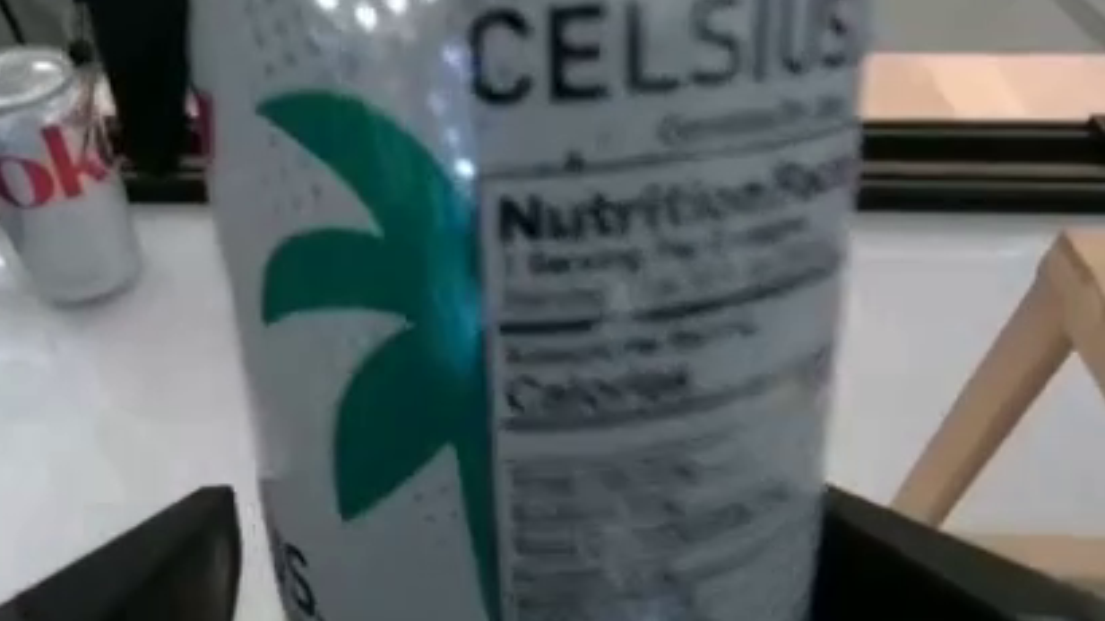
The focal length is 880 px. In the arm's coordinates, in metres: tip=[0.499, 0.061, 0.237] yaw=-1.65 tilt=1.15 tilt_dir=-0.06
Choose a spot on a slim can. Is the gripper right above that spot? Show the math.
Slim can: at (530, 84)
Where the gripper would land: (511, 532)
Gap right in the picture ~ 0.000 m
Gap up in the picture ~ -0.008 m (measured parallel to the ground, though from here the point appears above the landing spot)
Picture right, in the arm's axes = (cos(yaw), sin(yaw)) = (cos(-1.65), sin(-1.65)) = (-0.079, -0.997)
Picture up, in the arm's axes = (-sin(yaw), cos(yaw)) = (0.997, -0.079)
Move = gap right * picture right + gap up * picture up = 0.000 * (-0.079, -0.997) + (-0.008) * (0.997, -0.079) = (-0.008, 0.001) m
Target = tip + move = (0.499, 0.061) + (-0.008, 0.001) = (0.491, 0.062) m
Distance to move = sqrt((-0.008)**2 + 0.001**2) = 0.008 m
Lined up (within 0.02 m)? 0.008 < 0.02, so yes
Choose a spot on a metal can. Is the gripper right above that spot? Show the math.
Metal can: at (30, 125)
Where the gripper would land: (511, 532)
Gap right in the picture ~ -0.204 m
Gap up in the picture ~ 0.316 m
Picture right, in the arm's axes = (cos(yaw), sin(yaw)) = (cos(-1.65), sin(-1.65)) = (-0.079, -0.997)
Picture up, in the arm's axes = (-sin(yaw), cos(yaw)) = (0.997, -0.079)
Move = gap right * picture right + gap up * picture up = -0.204 * (-0.079, -0.997) + 0.316 * (0.997, -0.079) = (0.331, 0.178) m
Target = tip + move = (0.499, 0.061) + (0.331, 0.178) = (0.830, 0.239) m
Distance to move = sqrt(0.331**2 + 0.178**2) = 0.376 m
Lined up (within 0.02 m)? 0.376 >= 0.02, so no
